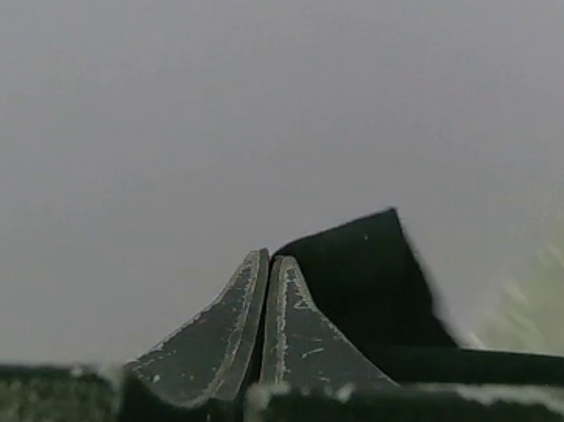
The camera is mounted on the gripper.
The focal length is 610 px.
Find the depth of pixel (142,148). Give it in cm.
~48.3 cm

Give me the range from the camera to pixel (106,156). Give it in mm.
~467 mm

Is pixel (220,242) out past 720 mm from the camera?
nope

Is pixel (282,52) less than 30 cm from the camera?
nope

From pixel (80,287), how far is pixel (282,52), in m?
~0.263 m

